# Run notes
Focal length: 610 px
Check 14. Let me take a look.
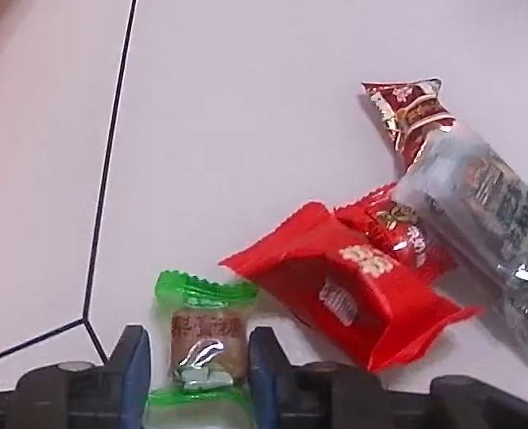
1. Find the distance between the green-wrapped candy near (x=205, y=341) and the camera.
around 15.3 centimeters
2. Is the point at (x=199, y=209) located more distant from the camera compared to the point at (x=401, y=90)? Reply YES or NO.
NO
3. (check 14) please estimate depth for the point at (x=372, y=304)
around 15.7 centimeters
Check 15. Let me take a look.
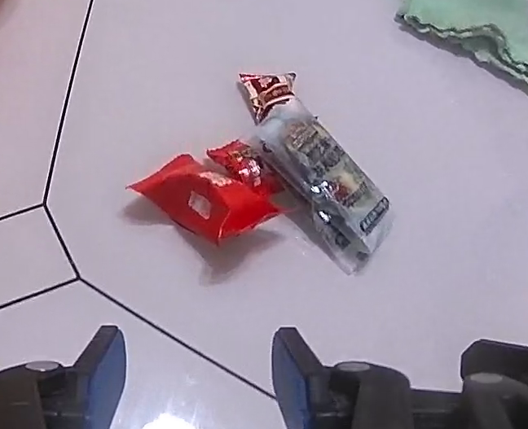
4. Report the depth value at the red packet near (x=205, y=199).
around 27.4 centimeters
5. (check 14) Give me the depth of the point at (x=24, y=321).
around 17.3 centimeters
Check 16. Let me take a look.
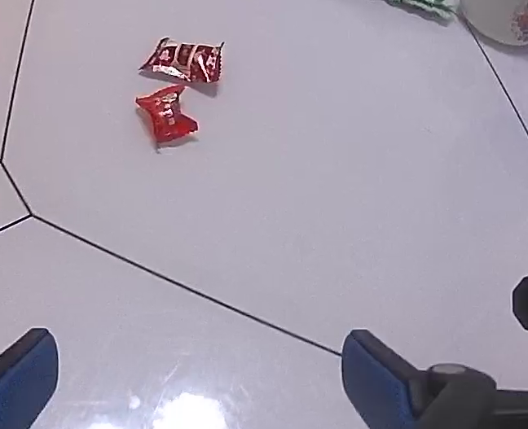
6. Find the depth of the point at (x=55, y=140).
around 34.7 centimeters
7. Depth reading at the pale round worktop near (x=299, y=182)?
around 35.9 centimeters
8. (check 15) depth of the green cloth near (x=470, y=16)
around 44.5 centimeters
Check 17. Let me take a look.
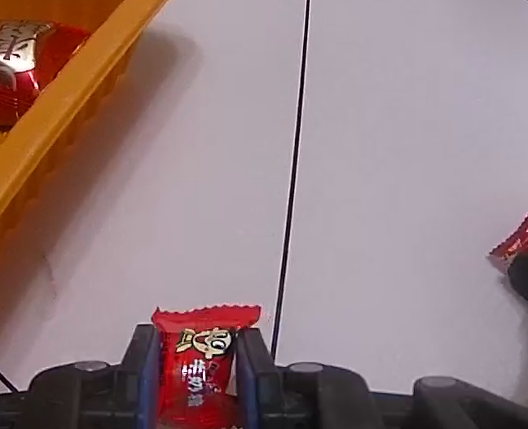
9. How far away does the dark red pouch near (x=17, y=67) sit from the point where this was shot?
around 21.1 centimeters
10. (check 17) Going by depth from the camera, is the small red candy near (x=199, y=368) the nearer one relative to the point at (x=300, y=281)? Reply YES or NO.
YES
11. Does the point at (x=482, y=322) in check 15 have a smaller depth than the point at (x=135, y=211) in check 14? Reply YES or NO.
NO
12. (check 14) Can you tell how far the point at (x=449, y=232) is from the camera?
around 18.2 centimeters
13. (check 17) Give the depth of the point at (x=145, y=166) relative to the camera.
around 23.3 centimeters
